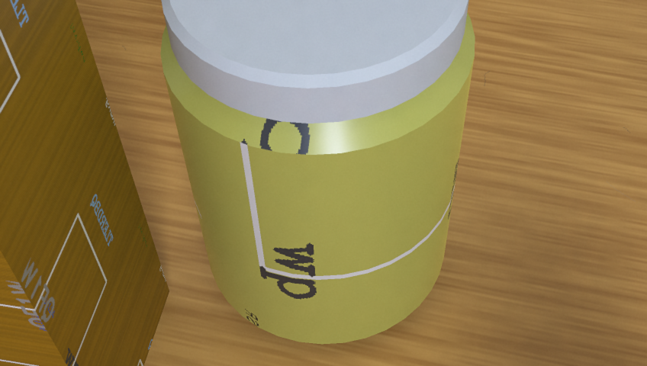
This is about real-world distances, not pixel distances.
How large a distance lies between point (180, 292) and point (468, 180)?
0.110 meters

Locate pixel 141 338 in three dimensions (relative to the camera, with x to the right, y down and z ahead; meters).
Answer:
(-0.056, 0.048, 0.259)

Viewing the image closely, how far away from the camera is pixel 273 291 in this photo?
24.3 centimetres

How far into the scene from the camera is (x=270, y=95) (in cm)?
18.3

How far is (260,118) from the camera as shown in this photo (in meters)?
0.193

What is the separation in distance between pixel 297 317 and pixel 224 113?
0.262 feet

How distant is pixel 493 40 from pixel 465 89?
155mm

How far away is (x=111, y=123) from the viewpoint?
21.5 cm

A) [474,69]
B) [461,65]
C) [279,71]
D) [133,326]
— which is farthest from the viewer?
[474,69]

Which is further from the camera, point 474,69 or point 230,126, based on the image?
point 474,69

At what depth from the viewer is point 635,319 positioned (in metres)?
0.271

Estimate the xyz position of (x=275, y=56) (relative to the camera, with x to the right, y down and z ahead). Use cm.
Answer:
(-1.0, -2.7, 18.3)

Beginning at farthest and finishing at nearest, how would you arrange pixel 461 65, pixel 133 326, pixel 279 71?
pixel 133 326 > pixel 461 65 > pixel 279 71

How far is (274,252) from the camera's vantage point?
226 millimetres

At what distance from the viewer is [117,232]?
0.750 ft

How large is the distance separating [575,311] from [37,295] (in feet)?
0.556

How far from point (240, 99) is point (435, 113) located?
0.046 metres

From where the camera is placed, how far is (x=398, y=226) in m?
0.223

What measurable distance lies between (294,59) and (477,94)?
16.8 cm

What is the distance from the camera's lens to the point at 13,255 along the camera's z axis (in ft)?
0.567

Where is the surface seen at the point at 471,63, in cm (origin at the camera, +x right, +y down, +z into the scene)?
(3.6, -2.9, 20.8)

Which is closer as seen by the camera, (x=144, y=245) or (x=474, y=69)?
(x=144, y=245)

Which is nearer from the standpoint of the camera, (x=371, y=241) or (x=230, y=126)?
(x=230, y=126)
